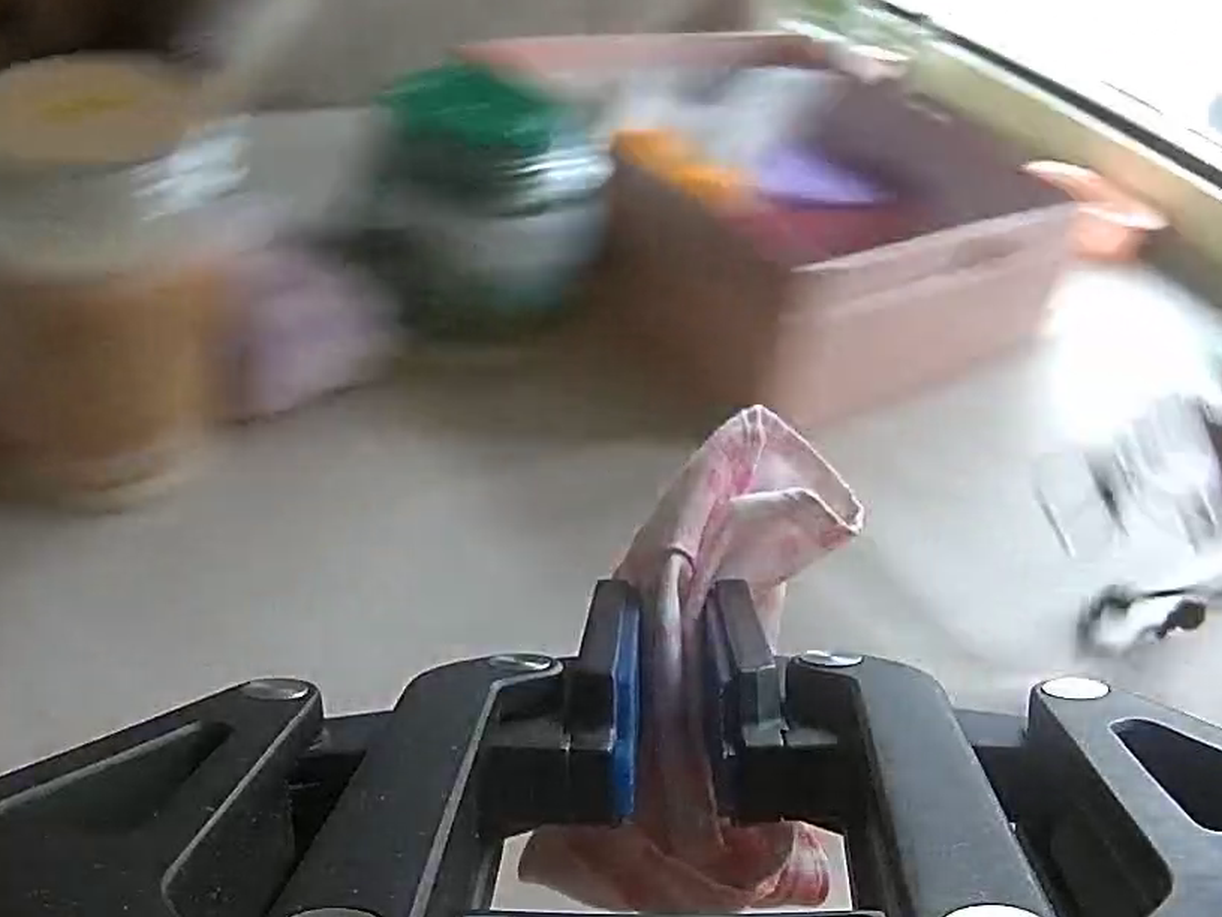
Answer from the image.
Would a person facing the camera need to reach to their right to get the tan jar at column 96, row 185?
yes
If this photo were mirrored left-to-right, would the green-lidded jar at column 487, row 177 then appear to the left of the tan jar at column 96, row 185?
yes
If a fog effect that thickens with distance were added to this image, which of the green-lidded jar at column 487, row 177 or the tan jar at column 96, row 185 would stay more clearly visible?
the tan jar
